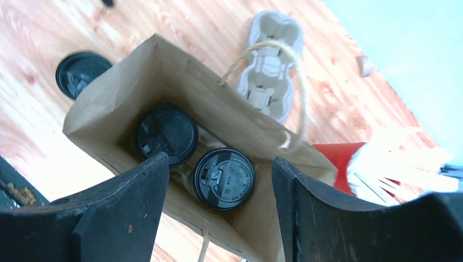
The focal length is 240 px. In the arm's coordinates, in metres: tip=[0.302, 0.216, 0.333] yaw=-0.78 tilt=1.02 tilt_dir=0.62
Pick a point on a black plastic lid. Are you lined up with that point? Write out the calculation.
Black plastic lid: pixel (224, 176)
Spot straight below the gripper: (192, 158)
Error right in the picture ≈ 0.043 m
Error up in the picture ≈ -0.025 m
Picture right, in the arm's axes = (cos(yaw), sin(yaw)) = (cos(-0.78), sin(-0.78)) = (0.711, -0.703)
Picture up, in the arm's axes = (-sin(yaw), cos(yaw)) = (0.703, 0.711)
Move = error right × picture right + error up × picture up = 0.043 × (0.711, -0.703) + (-0.025) × (0.703, 0.711) = (0.013, -0.048) m
Goal = tip + move = (0.302, 0.216) + (0.013, -0.048) = (0.315, 0.168) m
Length of the move = √(0.013² + (-0.048)²) = 0.050 m
Lined up (within 0.02 m)? 0.050 ≥ 0.02, so no
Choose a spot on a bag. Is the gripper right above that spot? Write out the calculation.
Bag: pixel (159, 77)
Spot straight below the gripper: (192, 158)
Error right in the picture ≈ -0.043 m
Error up in the picture ≈ 0.091 m
Picture right, in the arm's axes = (cos(yaw), sin(yaw)) = (cos(-0.78), sin(-0.78)) = (0.711, -0.703)
Picture up, in the arm's axes = (-sin(yaw), cos(yaw)) = (0.703, 0.711)
Move = error right × picture right + error up × picture up = -0.043 × (0.711, -0.703) + 0.091 × (0.703, 0.711) = (0.033, 0.095) m
Goal = tip + move = (0.302, 0.216) + (0.033, 0.095) = (0.335, 0.311) m
Length of the move = √(0.033² + 0.095²) = 0.101 m
Lined up (within 0.02 m)? 0.101 ≥ 0.02, so no
